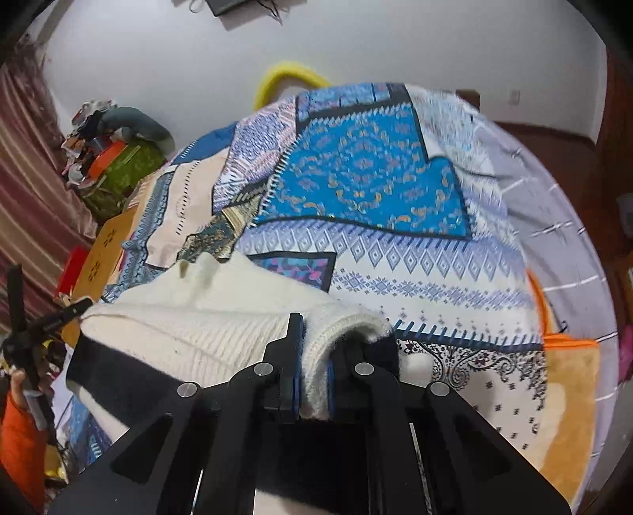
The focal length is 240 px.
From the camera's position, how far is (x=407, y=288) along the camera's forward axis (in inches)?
7.83

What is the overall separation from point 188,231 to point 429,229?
440 millimetres

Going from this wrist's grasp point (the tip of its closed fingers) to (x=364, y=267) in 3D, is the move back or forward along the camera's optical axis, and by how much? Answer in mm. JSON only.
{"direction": "forward", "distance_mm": 87}

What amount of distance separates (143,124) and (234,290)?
1.548 m

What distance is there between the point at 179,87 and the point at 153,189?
976 mm

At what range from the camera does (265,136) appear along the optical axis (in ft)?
1.420

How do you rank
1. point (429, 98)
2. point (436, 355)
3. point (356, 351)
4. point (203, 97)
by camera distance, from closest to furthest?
1. point (356, 351)
2. point (436, 355)
3. point (429, 98)
4. point (203, 97)

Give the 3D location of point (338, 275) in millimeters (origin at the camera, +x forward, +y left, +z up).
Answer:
(209, -25, -10)

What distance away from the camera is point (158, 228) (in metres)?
0.467

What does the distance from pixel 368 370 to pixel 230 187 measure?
42.7 cm

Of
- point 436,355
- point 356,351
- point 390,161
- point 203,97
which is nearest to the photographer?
point 356,351

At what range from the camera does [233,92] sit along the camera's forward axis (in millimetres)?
1034

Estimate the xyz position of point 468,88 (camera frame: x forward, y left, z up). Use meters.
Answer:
(0.825, -0.837, 0.924)

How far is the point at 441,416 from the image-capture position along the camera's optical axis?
0.054 metres

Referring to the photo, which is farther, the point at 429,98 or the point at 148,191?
the point at 148,191

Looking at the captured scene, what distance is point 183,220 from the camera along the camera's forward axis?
47.2cm

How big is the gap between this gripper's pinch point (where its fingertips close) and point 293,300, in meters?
0.050

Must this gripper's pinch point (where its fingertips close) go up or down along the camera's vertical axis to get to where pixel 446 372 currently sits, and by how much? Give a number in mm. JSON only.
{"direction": "down", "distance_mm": 48}

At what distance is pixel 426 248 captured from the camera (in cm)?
22.4

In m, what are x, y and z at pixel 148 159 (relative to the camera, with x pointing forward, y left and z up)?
(1.239, 1.063, 0.687)

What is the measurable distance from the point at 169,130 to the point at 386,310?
1.687m

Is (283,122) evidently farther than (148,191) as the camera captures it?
No

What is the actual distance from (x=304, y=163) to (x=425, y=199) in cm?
19.1

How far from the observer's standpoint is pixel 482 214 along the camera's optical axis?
21.2 centimetres

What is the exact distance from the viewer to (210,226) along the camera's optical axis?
379 mm

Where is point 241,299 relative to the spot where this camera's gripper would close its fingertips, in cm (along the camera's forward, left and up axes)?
(6.5, 5.7, 0.7)

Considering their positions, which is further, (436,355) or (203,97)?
(203,97)
